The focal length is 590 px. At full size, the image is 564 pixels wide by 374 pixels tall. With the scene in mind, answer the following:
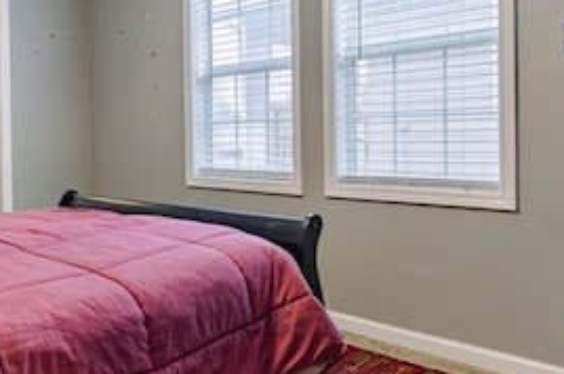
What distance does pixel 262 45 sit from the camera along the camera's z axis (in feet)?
10.8

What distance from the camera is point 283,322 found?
5.88ft

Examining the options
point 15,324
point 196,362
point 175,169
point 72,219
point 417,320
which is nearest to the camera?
point 15,324

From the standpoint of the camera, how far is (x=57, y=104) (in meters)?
4.04

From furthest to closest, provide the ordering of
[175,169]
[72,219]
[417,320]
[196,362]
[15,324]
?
1. [175,169]
2. [417,320]
3. [72,219]
4. [196,362]
5. [15,324]

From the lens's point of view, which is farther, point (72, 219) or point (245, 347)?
point (72, 219)

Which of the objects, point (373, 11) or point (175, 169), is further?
point (175, 169)

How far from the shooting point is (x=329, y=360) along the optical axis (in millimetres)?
1922

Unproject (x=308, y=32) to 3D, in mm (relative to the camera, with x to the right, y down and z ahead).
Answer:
(122, -802, 3041)

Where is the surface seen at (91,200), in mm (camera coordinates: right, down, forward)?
(-869, 58, 2616)

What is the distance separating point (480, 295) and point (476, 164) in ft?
1.78

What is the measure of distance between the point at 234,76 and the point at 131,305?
226 centimetres

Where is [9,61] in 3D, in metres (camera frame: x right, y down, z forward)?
(-1.81, -0.83, 3.70)

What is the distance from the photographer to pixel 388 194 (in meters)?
2.86

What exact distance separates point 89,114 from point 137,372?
3245 mm

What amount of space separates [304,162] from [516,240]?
107cm

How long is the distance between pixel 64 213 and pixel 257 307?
3.65 feet

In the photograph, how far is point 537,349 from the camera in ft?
8.31

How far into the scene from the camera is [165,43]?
3727 mm

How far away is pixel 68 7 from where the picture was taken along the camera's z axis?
406 centimetres

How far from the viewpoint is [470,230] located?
2.64m

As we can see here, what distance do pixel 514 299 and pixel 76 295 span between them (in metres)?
1.86
